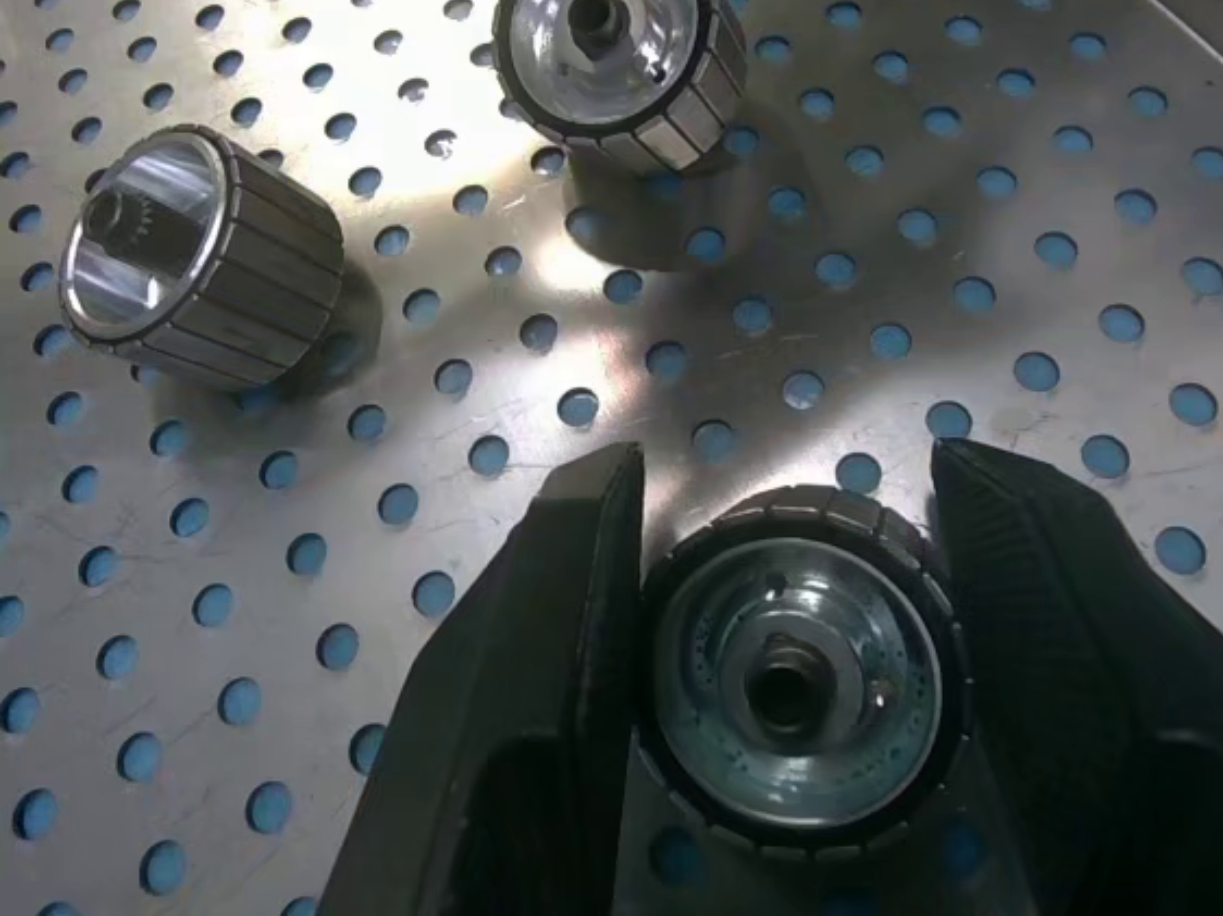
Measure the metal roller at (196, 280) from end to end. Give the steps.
Physical size ≈ 3.2 cm
Opposite edges: (159, 365), (251, 157)
Size in pixels = √((251 − 159)² + (365 − 157)²) = 227 px
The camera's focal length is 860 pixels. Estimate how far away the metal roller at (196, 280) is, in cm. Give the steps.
Distance from the camera = focal length × physical size ÷ size in pixels = 860 × 3.2 ÷ 227 = 12.1 cm
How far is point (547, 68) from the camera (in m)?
0.126
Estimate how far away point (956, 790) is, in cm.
9.8
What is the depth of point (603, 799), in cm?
7.9
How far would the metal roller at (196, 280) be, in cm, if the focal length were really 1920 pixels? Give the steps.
Distance from the camera = focal length × physical size ÷ size in pixels = 1920 × 3.2 ÷ 227 = 27.1 cm
